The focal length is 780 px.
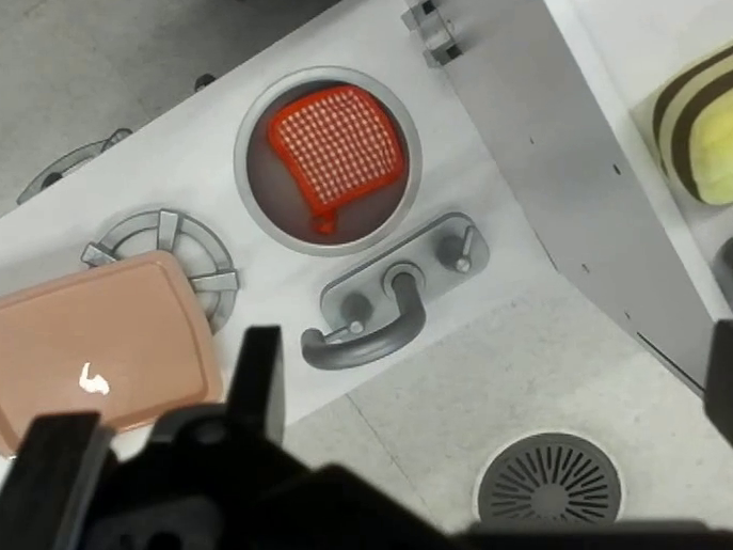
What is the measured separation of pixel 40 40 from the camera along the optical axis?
1.05 metres

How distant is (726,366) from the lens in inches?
6.10

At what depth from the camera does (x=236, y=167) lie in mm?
676

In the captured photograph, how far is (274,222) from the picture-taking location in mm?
688

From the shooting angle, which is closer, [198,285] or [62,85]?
[198,285]

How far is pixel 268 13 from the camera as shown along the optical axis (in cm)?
104.5

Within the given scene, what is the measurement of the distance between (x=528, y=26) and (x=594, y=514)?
1.08 metres

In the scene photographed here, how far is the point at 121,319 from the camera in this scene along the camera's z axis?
67.9 centimetres

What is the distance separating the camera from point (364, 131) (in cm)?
69.5

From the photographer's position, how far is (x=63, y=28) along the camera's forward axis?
104.8 cm

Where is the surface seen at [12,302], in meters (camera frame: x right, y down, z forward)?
(-0.307, 0.024, 0.675)

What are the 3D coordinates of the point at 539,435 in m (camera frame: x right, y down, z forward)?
(0.271, 0.251, 1.232)

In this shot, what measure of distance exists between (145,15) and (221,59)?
0.375 ft

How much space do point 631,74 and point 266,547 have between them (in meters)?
0.26

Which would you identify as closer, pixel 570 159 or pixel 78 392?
pixel 570 159

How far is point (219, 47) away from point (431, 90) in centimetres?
49.2

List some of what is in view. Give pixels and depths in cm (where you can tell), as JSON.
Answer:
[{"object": "toy faucet", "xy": [382, 314]}, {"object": "pink tray", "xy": [93, 345], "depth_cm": 68.5}, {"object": "basin", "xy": [259, 194], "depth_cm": 69.0}]
